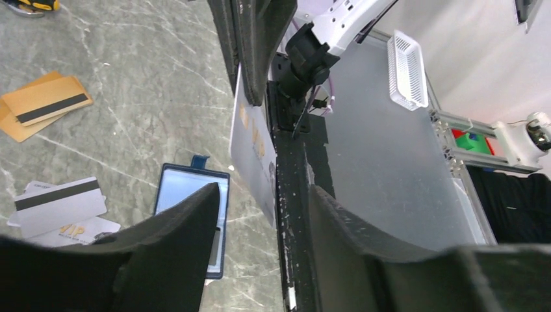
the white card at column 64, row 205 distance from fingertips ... 33 cm
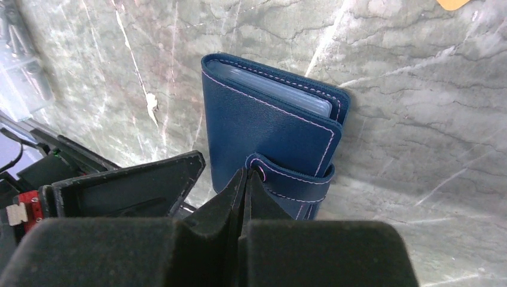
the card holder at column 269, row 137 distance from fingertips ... 3 cm
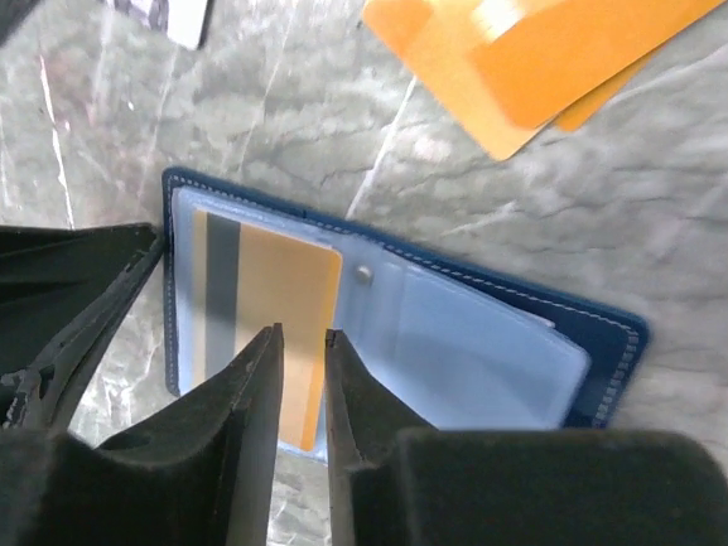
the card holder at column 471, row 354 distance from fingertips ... 5 cm
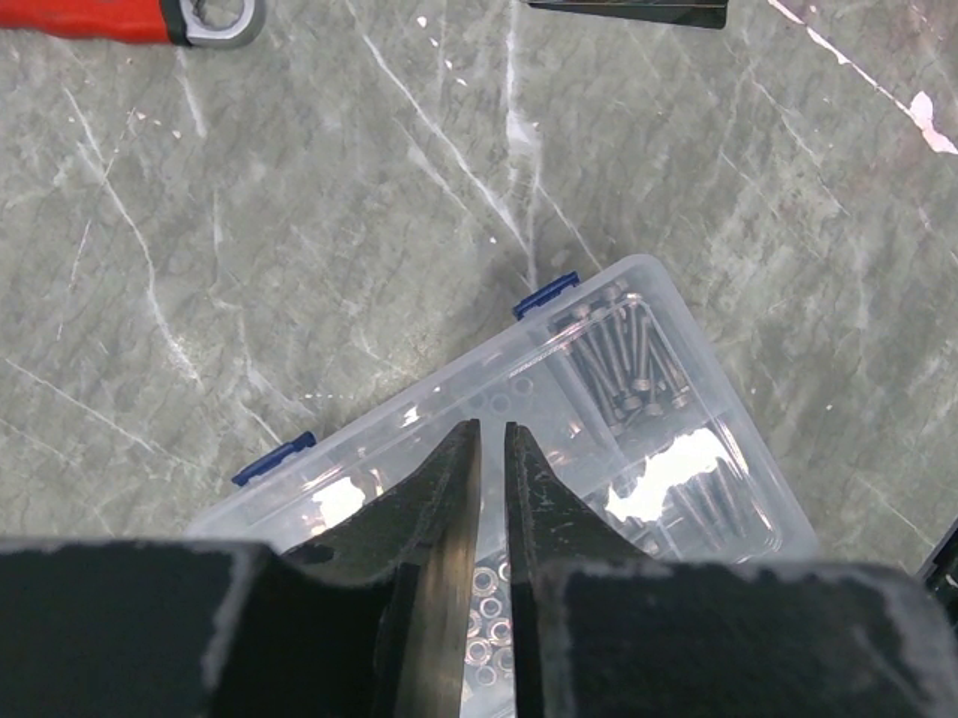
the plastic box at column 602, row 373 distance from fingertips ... 12 cm
